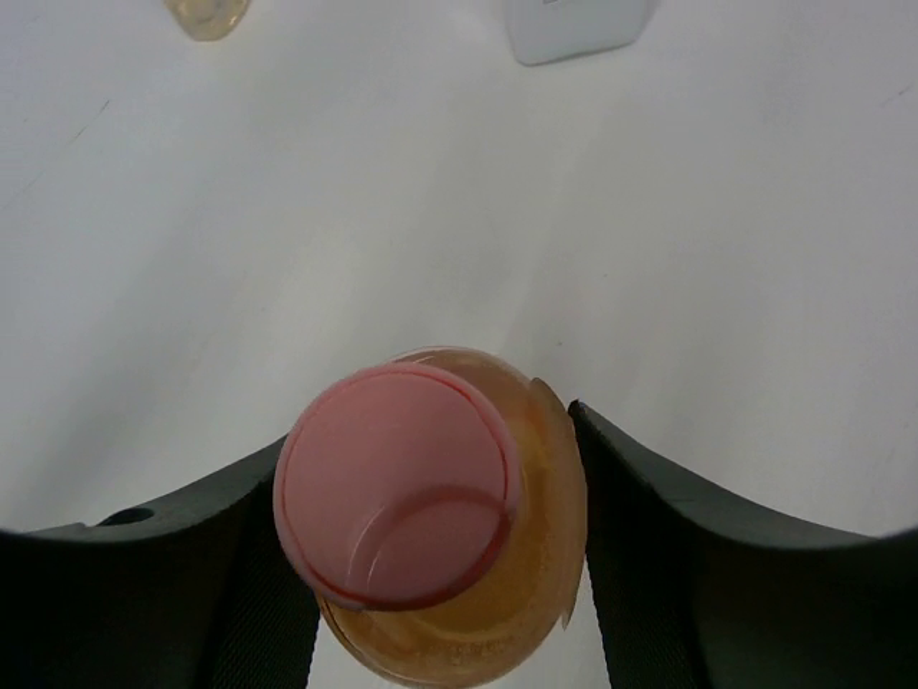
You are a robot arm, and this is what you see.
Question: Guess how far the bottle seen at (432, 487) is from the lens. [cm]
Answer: Somewhere near 9 centimeters.

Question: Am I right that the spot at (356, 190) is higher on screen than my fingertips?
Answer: Yes.

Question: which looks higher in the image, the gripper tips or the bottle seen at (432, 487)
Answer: The gripper tips are higher in the image.

